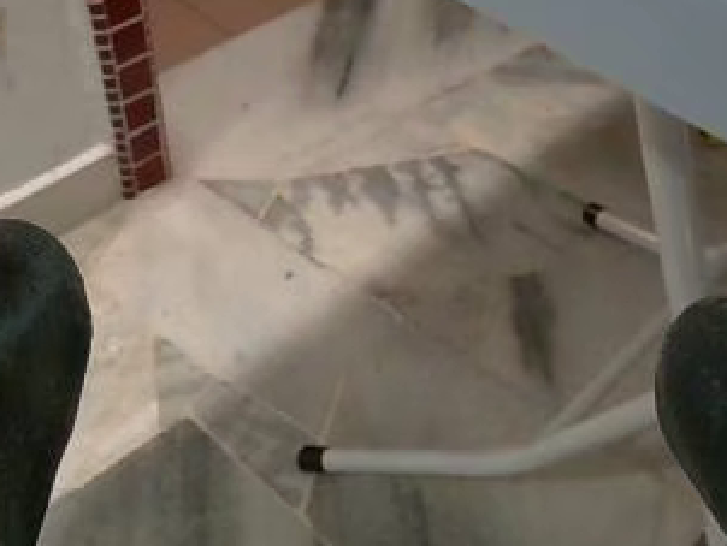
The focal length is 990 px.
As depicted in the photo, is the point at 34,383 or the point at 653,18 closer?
the point at 34,383

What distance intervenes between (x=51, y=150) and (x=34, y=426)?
1.10m

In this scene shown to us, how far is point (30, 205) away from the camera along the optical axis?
3.721 ft

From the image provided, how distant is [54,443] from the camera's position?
0.09m

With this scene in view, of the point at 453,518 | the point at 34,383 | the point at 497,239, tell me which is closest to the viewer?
the point at 34,383

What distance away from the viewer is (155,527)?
37.25 inches

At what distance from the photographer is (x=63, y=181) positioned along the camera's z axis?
1.15 m

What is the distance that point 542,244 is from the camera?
1198mm

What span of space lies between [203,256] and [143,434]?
24.8 centimetres

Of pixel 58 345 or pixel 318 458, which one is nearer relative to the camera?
pixel 58 345

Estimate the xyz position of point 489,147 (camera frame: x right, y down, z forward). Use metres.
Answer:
(0.168, -0.167, 1.310)

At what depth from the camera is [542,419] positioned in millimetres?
1031

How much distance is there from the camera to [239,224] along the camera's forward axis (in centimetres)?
120.3

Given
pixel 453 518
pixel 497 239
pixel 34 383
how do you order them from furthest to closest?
pixel 497 239 → pixel 453 518 → pixel 34 383

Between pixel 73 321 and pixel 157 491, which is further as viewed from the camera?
pixel 157 491

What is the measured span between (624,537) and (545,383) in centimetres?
18.2

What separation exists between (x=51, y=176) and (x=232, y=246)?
0.23 m

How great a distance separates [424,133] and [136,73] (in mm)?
404

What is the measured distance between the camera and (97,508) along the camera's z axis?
95.7 centimetres

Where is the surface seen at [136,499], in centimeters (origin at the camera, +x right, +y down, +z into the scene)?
(-22.4, 22.3, 96.3)

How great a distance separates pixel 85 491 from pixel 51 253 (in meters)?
0.93

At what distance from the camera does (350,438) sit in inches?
39.82

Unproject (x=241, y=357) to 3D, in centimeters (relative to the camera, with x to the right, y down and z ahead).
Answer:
(-13.3, 9.2, 107.4)
